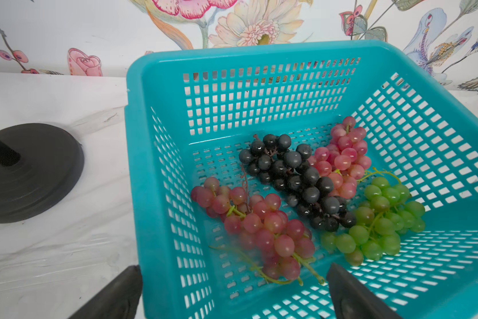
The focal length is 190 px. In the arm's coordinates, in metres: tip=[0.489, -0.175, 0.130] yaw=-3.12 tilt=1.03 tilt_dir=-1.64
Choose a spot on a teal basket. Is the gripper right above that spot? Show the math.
Teal basket: at (208, 97)
Spot straight below the gripper: (220, 285)
Gap right in the picture ≈ -0.024 m
Gap up in the picture ≈ 0.167 m
Picture right, in the arm's axes = (cos(yaw), sin(yaw)) = (cos(-3.12), sin(-3.12)) = (-1.000, -0.022)
Picture up, in the arm's axes = (-sin(yaw), cos(yaw)) = (0.022, -1.000)
Move = gap right × picture right + gap up × picture up = -0.024 × (-1.000, -0.022) + 0.167 × (0.022, -1.000) = (0.028, -0.166) m
Target = tip + move = (0.489, -0.175) + (0.028, -0.166) = (0.517, -0.341) m
Length of the move = √(0.028² + (-0.166)²) = 0.168 m
Lined up (within 0.02 m)? 0.168 ≥ 0.02, so no
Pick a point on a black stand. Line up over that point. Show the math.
Black stand: at (23, 164)
Spot straight below the gripper: (220, 285)
Gap right in the picture ≈ -0.212 m
Gap up in the picture ≈ 0.103 m
Picture right, in the arm's axes = (cos(yaw), sin(yaw)) = (cos(-3.12), sin(-3.12)) = (-1.000, -0.022)
Picture up, in the arm's axes = (-sin(yaw), cos(yaw)) = (0.022, -1.000)
Move = gap right × picture right + gap up × picture up = -0.212 × (-1.000, -0.022) + 0.103 × (0.022, -1.000) = (0.214, -0.098) m
Target = tip + move = (0.489, -0.175) + (0.214, -0.098) = (0.703, -0.273) m
Length of the move = √(0.214² + (-0.098)²) = 0.235 m
Lined up before the move (within 0.02 m)? 0.235 ≥ 0.02, so no
